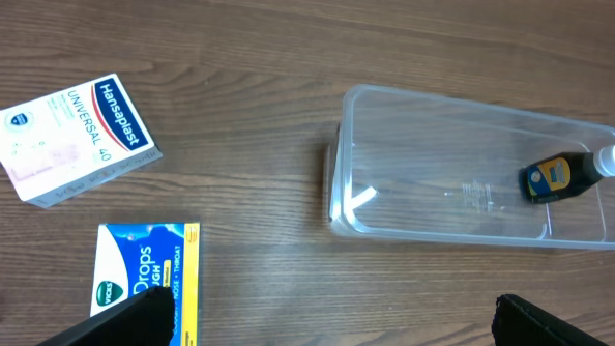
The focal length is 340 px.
Query: L/R offset to the container near (429, 153) from the tips (millimeters)? Leave out the unit. Count right as positive.
Result: 118
Query: Compute the distance from the fingertips to the bottle near (562, 175). Answer in millimeters. Leave out the unit.
Result: 383
Query: Compute the distance along the gripper's forward axis from the finger tips to the container near (429, 153). Answer in millimeters. Leave out the unit.
Result: 317
